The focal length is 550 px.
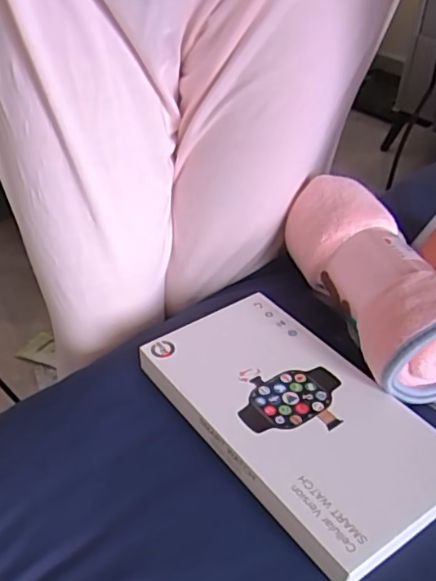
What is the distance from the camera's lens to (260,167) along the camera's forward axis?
0.447 metres

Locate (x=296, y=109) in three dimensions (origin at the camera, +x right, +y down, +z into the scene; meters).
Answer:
(0.055, -0.124, 0.417)

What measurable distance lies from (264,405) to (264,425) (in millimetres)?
17

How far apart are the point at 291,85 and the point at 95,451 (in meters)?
0.283

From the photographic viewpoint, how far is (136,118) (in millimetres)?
423

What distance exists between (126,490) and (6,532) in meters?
0.074

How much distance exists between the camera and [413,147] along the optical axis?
1.363 metres

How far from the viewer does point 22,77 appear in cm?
39.0

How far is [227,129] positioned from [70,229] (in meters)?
0.140

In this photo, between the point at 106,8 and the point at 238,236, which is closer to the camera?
the point at 106,8

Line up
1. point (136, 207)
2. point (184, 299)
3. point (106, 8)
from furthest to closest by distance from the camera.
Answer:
point (184, 299) > point (136, 207) > point (106, 8)

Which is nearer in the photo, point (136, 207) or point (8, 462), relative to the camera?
point (8, 462)

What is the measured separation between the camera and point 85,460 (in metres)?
0.338

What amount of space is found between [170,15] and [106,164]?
0.335ft

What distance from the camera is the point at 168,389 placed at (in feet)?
1.238

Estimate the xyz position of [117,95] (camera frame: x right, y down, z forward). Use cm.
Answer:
(-7.1, -13.2, 40.6)

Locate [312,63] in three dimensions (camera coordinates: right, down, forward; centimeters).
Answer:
(6.2, -14.8, 39.9)

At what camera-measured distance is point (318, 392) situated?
0.362 meters

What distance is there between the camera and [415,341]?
1.104 feet

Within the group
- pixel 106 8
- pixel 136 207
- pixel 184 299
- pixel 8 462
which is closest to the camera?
pixel 8 462

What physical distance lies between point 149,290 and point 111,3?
0.660 ft

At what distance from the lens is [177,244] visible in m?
0.487

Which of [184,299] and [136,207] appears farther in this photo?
[184,299]
